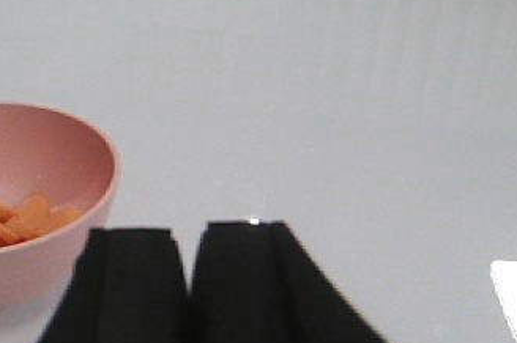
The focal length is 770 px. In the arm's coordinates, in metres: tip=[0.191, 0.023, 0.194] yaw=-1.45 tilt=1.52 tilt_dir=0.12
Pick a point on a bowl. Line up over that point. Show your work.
Bowl: pixel (5, 151)
Going straight down, the gripper lands at: (190, 284)
Error right in the image ≈ -0.097 m
Error up in the image ≈ 0.278 m
Image right, in the arm's axes = (cos(yaw), sin(yaw)) = (cos(-1.45), sin(-1.45)) = (0.121, -0.993)
Image up, in the arm's axes = (-sin(yaw), cos(yaw)) = (0.993, 0.121)
Move = error right · image right + error up · image up = -0.097 · (0.121, -0.993) + 0.278 · (0.993, 0.121) = (0.264, 0.130) m
New position = tip + move = (0.191, 0.023) + (0.264, 0.130) = (0.455, 0.153) m
Length of the move = √(0.264² + 0.130²) = 0.294 m
Lined up to begin with (within 0.02 m)? 0.294 ≥ 0.02, so no
